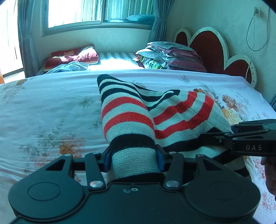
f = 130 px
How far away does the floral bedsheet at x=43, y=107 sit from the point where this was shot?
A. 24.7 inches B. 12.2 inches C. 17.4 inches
B.
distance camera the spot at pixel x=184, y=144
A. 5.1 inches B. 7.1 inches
B.
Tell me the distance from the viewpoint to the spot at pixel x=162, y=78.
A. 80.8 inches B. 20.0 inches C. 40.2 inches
B.
